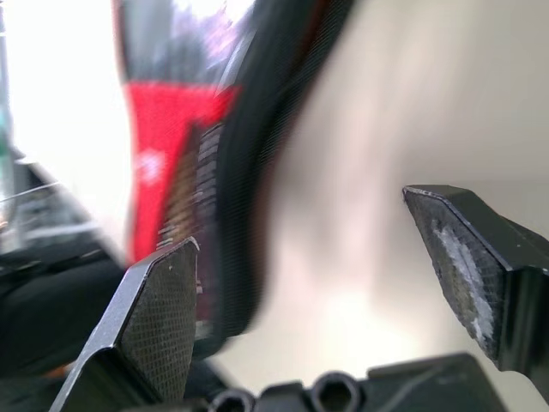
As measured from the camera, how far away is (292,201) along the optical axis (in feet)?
0.448

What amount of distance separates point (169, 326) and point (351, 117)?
0.088 m

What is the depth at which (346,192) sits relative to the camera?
12.1 cm

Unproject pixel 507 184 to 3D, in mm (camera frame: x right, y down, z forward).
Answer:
(62, -6, 88)

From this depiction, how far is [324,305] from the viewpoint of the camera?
0.132m

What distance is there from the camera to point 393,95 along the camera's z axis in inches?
4.24

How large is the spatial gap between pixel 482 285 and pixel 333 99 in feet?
0.263

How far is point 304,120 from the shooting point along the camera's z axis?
13.0 cm

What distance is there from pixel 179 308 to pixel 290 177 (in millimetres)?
71

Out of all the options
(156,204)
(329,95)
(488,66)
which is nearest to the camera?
(488,66)

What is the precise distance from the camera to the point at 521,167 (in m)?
0.086

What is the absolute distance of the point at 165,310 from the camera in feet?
0.254

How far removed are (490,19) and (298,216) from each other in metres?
0.085

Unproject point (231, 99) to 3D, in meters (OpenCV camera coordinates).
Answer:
(-0.015, -0.041, 0.132)

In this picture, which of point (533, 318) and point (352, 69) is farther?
point (352, 69)

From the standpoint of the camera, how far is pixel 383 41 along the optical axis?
108 millimetres

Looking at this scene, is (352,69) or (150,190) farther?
(150,190)

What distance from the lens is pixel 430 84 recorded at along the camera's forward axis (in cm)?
10.0

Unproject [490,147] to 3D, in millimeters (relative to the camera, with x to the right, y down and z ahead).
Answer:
(59, -16, 90)

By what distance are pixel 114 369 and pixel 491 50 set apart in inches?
4.65

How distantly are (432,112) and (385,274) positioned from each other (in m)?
0.052

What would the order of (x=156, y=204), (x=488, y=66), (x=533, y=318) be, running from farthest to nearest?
(x=156, y=204) > (x=488, y=66) > (x=533, y=318)

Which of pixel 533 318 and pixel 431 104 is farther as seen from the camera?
pixel 431 104
